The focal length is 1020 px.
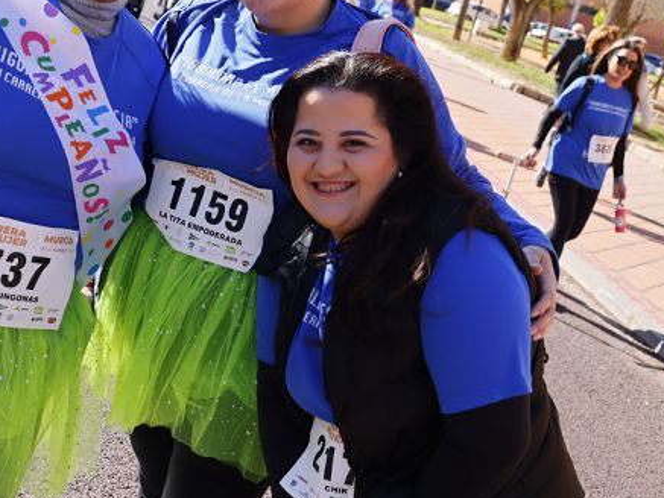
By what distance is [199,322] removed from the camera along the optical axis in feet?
7.56

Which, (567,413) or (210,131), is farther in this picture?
(567,413)

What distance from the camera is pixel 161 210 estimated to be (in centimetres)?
231

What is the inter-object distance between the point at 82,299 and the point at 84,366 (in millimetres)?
268

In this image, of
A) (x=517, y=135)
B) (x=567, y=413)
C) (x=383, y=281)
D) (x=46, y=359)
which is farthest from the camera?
(x=517, y=135)

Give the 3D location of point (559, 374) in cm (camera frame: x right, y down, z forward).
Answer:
(132, 72, 606)

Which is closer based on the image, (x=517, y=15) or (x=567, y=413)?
(x=567, y=413)

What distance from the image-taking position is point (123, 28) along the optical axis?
2.18m

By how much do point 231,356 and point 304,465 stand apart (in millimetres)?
349

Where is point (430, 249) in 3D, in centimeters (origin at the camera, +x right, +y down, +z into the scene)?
(17, 0, 178)

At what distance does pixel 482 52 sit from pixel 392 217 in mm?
30108

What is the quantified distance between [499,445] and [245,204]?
805 millimetres

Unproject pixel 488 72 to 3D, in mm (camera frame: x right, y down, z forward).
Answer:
(3654, -4150, 23800)

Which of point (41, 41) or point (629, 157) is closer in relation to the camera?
point (41, 41)

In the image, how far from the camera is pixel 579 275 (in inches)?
334

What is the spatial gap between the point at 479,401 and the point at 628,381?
16.0 feet

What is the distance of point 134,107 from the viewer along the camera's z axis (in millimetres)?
2151

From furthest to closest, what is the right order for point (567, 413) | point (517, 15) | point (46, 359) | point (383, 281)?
point (517, 15)
point (567, 413)
point (46, 359)
point (383, 281)

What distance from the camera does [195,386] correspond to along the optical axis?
2269 millimetres

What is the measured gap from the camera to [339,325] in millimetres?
1844

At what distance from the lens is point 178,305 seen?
231 cm

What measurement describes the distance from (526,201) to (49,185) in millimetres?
8821

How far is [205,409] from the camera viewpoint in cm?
226
